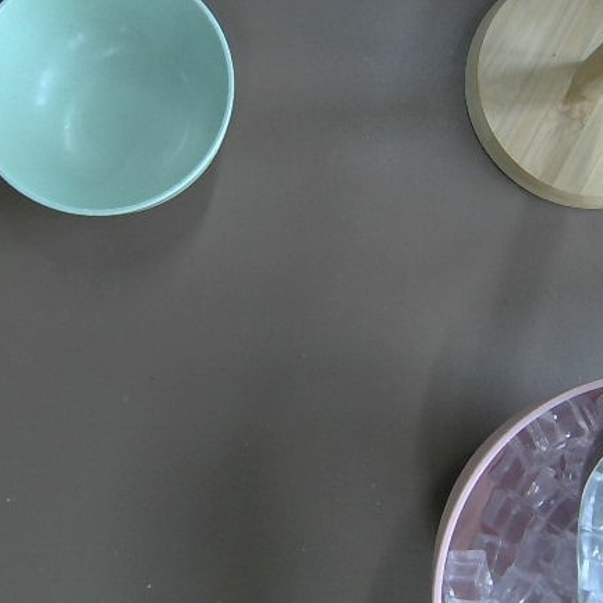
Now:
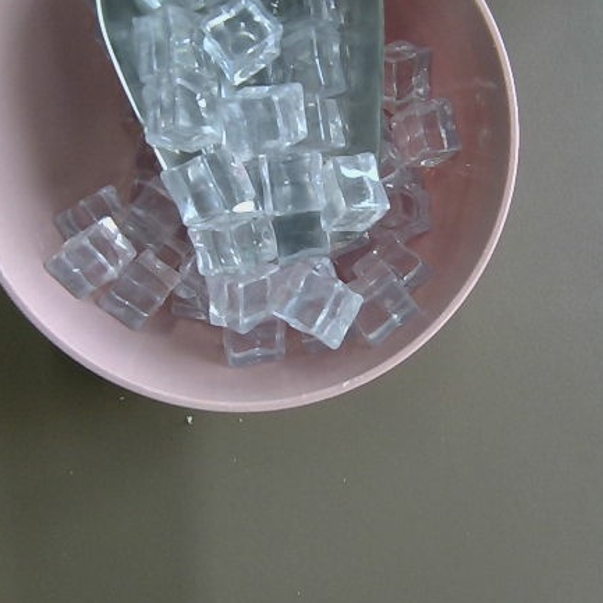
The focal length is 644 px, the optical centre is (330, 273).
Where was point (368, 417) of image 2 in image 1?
out of view
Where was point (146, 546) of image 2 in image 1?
out of view
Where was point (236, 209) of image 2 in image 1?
out of view
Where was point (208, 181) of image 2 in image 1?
out of view
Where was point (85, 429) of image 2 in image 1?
out of view
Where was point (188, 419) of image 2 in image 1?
out of view
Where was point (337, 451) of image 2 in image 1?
out of view
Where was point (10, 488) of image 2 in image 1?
out of view
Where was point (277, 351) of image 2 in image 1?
out of view
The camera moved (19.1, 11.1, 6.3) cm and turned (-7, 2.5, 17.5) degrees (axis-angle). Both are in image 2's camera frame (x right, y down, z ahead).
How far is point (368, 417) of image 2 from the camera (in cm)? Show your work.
Same point in image 1: out of view, so can't triangulate
Depth ≈ 33.0 cm
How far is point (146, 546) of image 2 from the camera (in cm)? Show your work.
Same point in image 1: out of view, so can't triangulate
Depth ≈ 32.3 cm
